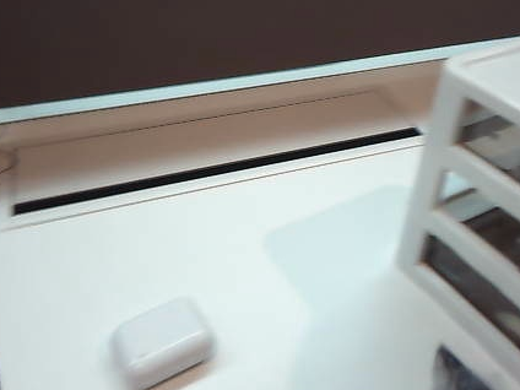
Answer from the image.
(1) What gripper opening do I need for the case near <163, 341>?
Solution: 41 mm
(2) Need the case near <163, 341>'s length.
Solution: 58 mm
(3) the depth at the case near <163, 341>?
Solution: 321 mm
